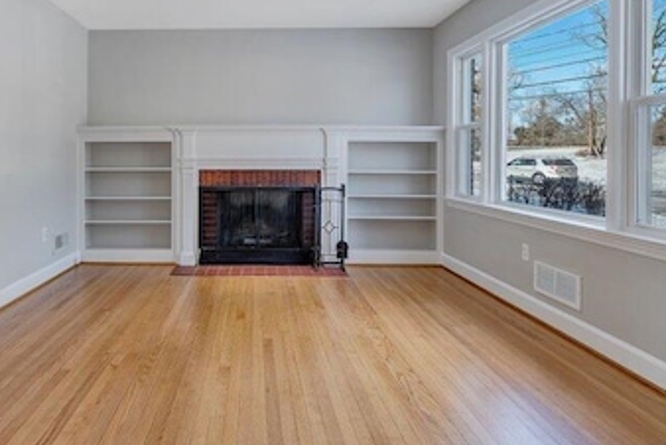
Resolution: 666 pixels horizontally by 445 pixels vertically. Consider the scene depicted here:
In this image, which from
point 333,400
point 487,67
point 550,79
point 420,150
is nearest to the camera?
point 333,400

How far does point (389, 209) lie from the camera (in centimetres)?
536

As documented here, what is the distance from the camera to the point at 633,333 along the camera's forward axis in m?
2.84

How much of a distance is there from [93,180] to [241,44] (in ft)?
7.09

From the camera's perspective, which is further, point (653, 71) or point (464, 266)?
point (464, 266)

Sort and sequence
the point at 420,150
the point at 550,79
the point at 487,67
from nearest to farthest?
1. the point at 550,79
2. the point at 487,67
3. the point at 420,150

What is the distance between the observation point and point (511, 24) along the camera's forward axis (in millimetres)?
3781

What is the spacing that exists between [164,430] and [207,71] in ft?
12.8

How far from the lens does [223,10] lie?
422cm

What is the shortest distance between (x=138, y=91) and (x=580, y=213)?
411 cm

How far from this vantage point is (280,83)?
506cm

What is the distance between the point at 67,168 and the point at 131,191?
28.6 inches

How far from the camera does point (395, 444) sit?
6.70 feet

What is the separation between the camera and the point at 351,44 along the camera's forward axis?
5.13m

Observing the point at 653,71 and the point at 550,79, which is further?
the point at 550,79

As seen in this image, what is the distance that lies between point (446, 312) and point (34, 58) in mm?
3771

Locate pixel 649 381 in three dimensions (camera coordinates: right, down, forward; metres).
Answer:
(1.45, 0.71, 2.73)

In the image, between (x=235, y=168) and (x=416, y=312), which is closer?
(x=416, y=312)

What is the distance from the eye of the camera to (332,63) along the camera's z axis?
16.8 feet

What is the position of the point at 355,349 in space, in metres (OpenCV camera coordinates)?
(0.09, 0.70, 2.96)

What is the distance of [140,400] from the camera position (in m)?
2.19

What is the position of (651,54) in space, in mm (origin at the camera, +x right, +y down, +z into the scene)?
(1594, -892, 2739)

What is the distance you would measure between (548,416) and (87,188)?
4449 mm
